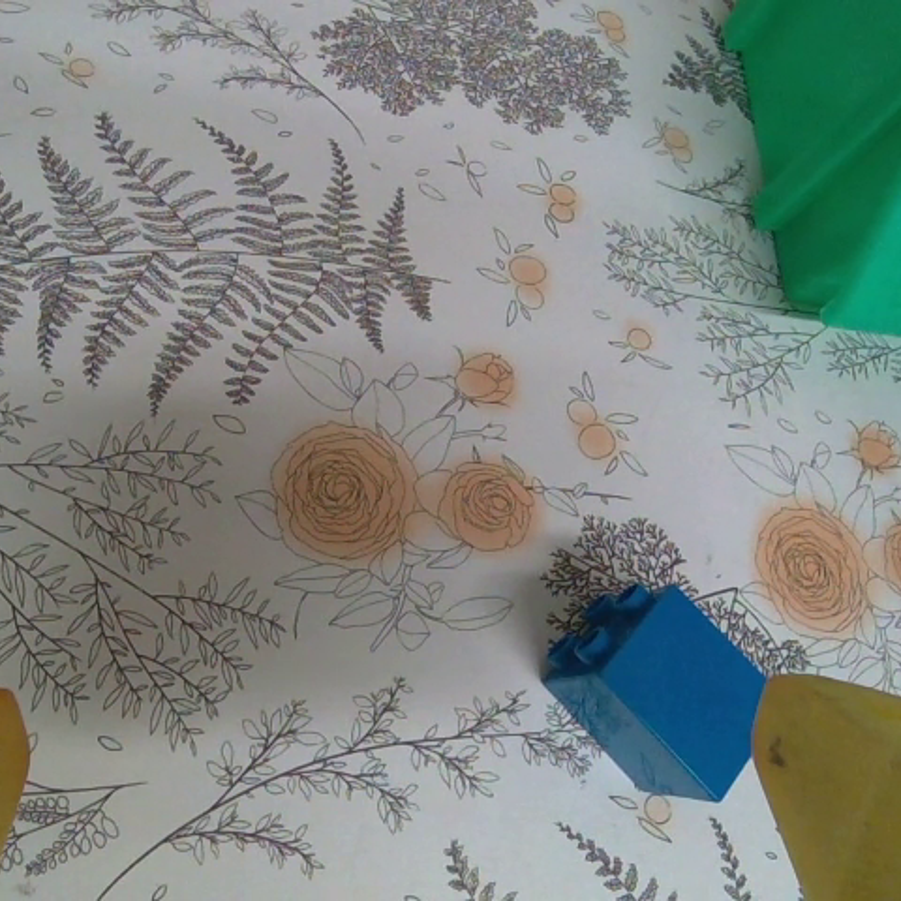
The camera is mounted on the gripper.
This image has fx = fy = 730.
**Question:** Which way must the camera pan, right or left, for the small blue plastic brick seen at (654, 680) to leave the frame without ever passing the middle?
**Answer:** left

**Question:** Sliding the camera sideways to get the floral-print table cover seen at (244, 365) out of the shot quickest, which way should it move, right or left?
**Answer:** right

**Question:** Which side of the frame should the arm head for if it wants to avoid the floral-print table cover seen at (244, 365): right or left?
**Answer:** right

